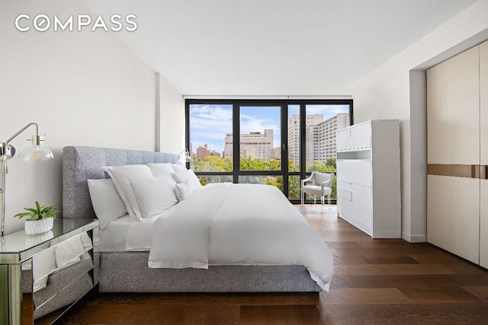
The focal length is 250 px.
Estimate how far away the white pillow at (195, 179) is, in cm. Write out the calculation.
Edges: (188, 169), (196, 190)
Physical size ≈ 31.8 cm
Size in the image = √((196 - 188)² + (190 - 169)²) = 22 px
Depth = focal length · physical size / size in the image = 250 · 31.8 / 22 = 361.4 cm
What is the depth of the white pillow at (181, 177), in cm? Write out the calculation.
Edges: (171, 176), (188, 176)
Physical size ≈ 21.6 cm
Size in the image = 188 - 171 = 17 px
Depth = focal length · physical size / size in the image = 250 · 21.6 / 17 = 317.6 cm
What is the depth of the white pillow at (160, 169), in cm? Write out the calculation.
Edges: (146, 164), (174, 172)
Physical size ≈ 36.8 cm
Size in the image = √((174 - 146)² + (172 - 164)²) = 29 px
Depth = focal length · physical size / size in the image = 250 · 36.8 / 29 = 317.2 cm
